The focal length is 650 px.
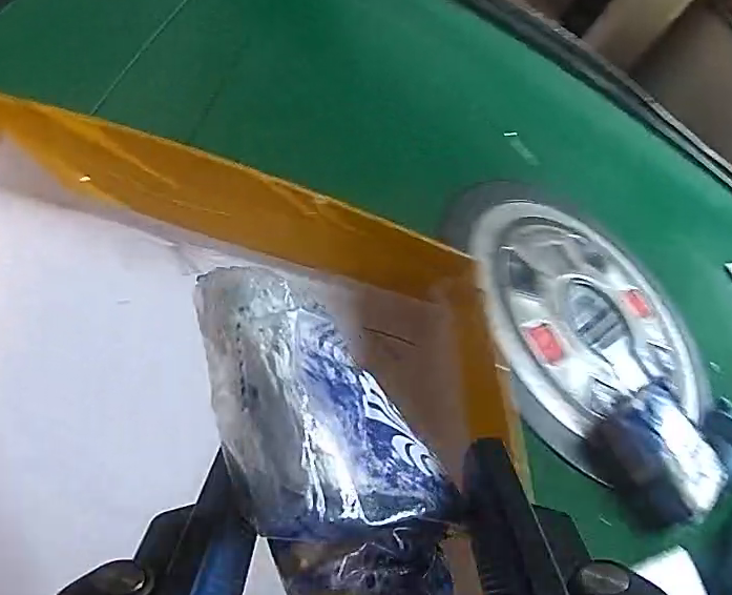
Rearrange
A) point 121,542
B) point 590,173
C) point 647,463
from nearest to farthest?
point 121,542, point 647,463, point 590,173

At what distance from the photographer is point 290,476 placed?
3.95 inches

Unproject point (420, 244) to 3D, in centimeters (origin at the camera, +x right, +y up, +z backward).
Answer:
(2.3, 2.2, -26.8)

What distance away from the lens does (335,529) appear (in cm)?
9.8

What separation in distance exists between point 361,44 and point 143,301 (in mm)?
299

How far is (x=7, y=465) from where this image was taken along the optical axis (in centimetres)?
17.0

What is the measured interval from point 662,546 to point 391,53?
37.9 centimetres

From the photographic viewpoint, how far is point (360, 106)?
391mm

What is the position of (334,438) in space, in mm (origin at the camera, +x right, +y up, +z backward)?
(-5, -23, -106)

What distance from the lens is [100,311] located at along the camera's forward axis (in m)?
0.215

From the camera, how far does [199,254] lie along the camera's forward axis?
24.7 cm

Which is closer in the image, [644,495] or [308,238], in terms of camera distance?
[308,238]

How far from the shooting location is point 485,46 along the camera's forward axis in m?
0.576

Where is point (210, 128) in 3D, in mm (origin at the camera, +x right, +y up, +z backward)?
(-77, 84, -310)

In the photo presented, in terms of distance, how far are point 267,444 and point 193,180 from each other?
157 mm

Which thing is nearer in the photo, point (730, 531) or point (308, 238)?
point (308, 238)

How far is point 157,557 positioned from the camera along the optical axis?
0.081 m

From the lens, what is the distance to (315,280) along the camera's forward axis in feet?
0.878

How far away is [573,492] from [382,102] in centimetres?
26.6

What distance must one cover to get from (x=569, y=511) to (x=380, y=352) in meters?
0.117

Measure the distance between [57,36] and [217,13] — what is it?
118 mm

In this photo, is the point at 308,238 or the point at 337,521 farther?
the point at 308,238

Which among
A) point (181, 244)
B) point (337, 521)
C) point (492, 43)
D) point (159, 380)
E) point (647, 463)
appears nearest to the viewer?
point (337, 521)
